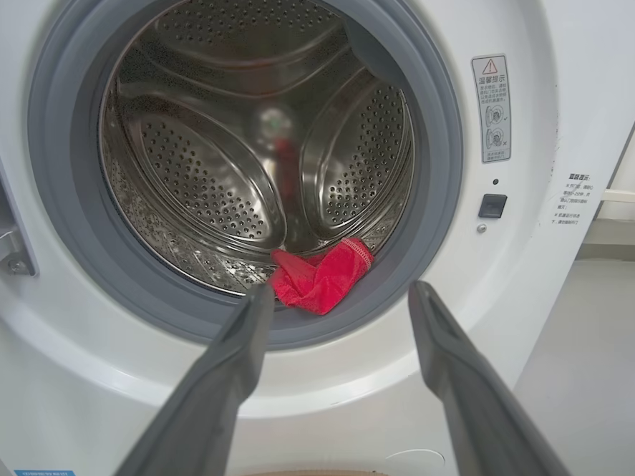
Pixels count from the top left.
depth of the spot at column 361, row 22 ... 22.6 cm
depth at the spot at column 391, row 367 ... 37.2 cm
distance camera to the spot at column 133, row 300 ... 31.5 cm
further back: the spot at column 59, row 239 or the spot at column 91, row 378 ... the spot at column 91, row 378
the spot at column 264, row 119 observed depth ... 61.1 cm
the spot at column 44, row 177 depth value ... 25.8 cm
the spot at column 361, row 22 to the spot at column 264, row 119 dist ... 40.8 cm
